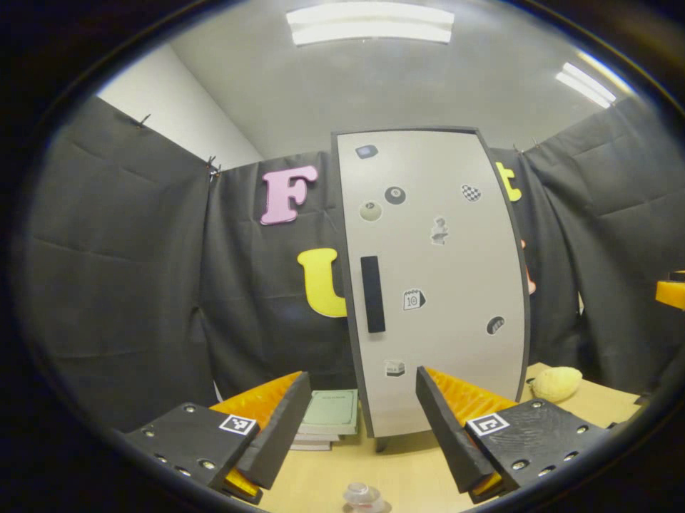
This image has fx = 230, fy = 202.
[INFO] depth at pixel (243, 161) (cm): 217.0
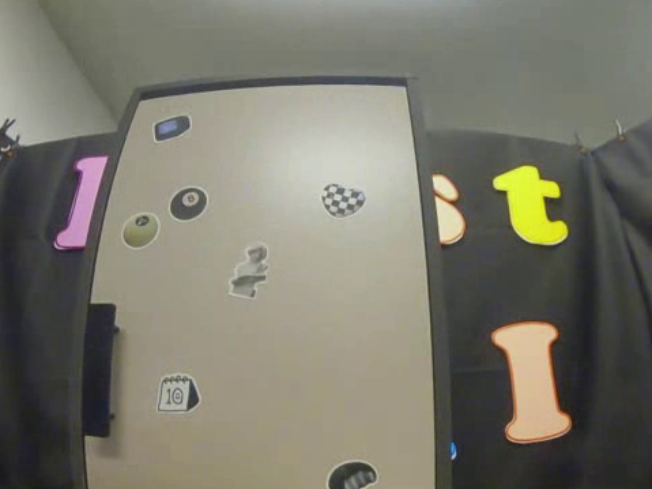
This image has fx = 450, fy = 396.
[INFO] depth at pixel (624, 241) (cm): 86.2
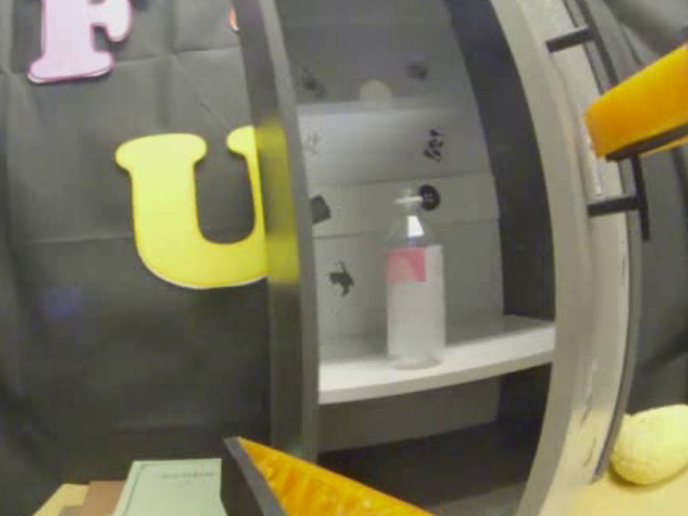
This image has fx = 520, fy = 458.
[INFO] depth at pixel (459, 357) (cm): 58.0
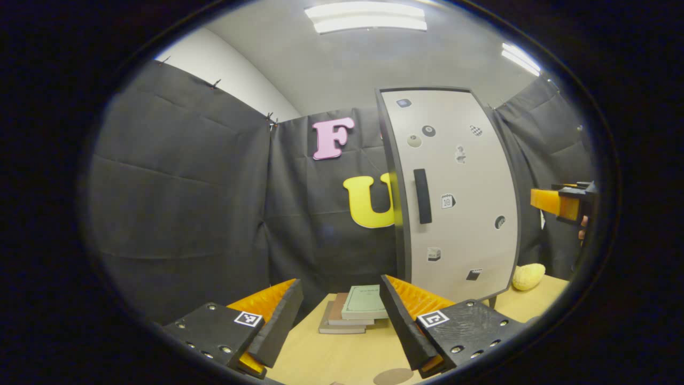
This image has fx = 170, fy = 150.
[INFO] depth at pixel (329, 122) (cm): 115.0
